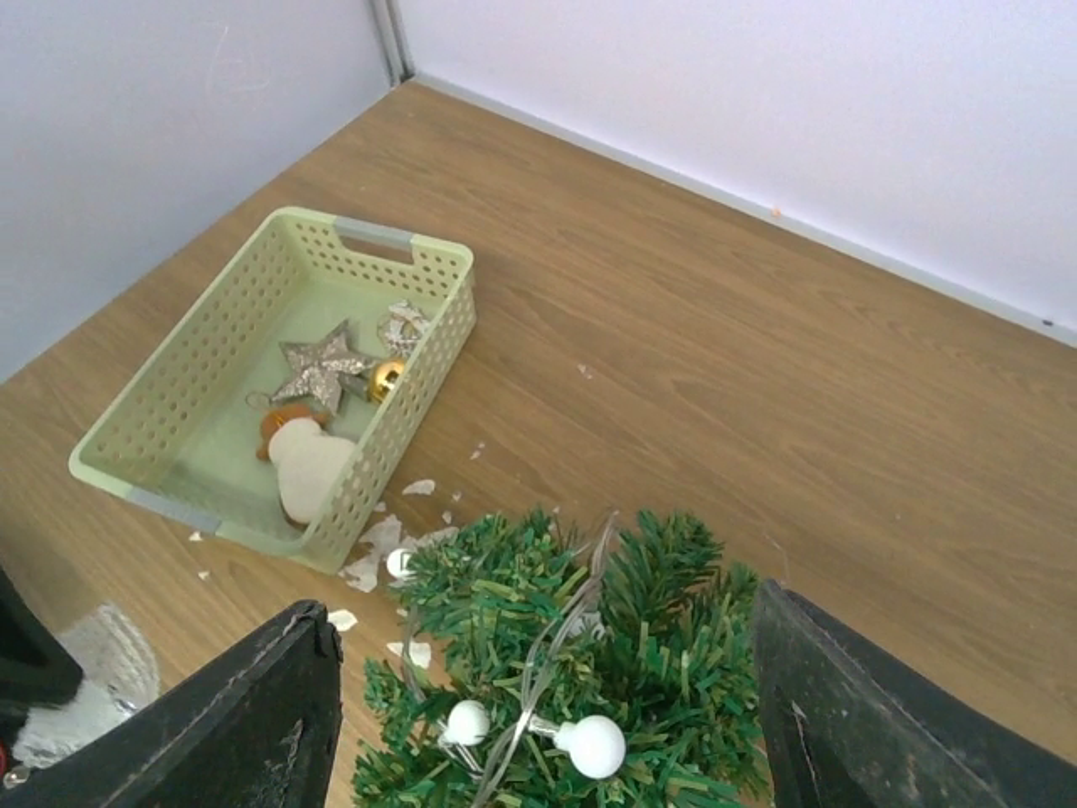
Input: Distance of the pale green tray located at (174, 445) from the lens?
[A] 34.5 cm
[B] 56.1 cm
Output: B
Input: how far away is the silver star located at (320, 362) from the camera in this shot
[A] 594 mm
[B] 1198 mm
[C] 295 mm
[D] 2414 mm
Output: A
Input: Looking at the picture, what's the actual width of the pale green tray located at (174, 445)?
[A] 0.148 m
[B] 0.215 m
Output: B
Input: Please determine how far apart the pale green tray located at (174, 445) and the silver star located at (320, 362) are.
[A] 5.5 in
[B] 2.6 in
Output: A
